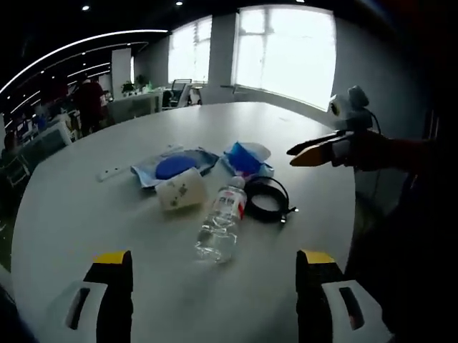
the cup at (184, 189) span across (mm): 57
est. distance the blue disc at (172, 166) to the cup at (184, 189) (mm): 124
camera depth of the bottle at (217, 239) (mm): 204
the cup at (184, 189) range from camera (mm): 270
